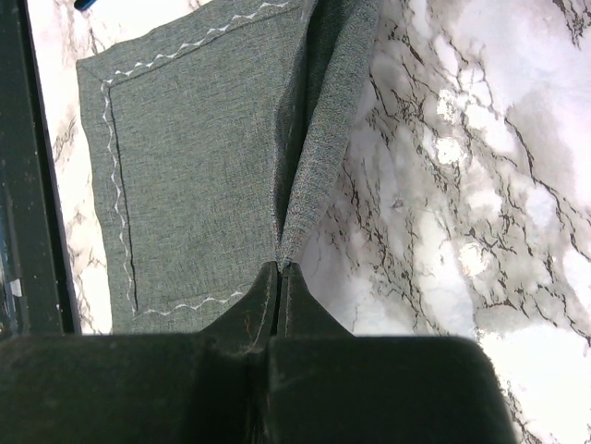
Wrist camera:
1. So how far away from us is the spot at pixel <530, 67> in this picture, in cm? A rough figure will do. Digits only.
19
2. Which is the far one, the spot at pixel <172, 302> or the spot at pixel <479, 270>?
spot at pixel <172, 302>
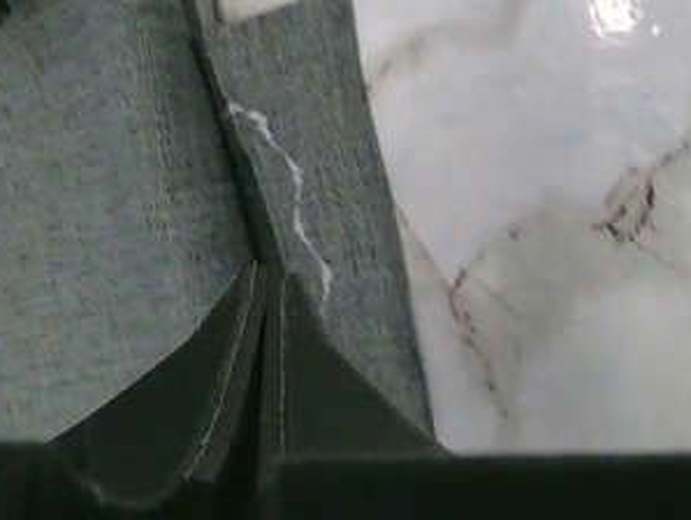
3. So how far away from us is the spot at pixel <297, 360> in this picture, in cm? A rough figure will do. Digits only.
10
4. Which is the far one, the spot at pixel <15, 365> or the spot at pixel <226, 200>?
spot at pixel <15, 365>
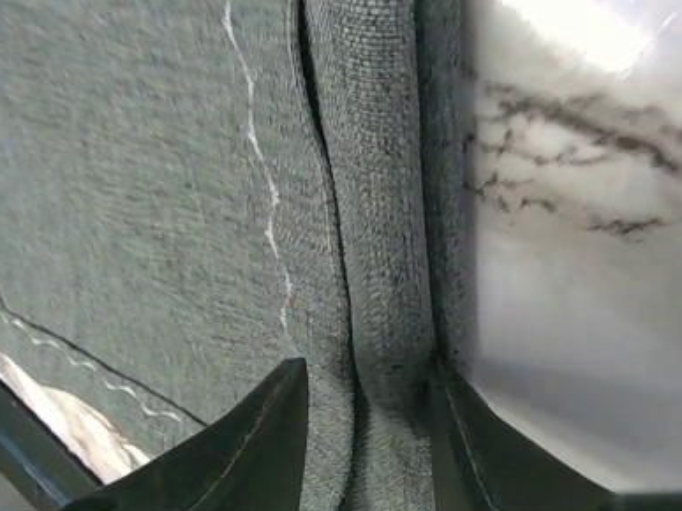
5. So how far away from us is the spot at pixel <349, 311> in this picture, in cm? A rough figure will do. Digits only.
15
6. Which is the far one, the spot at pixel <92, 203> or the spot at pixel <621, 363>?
spot at pixel <92, 203>
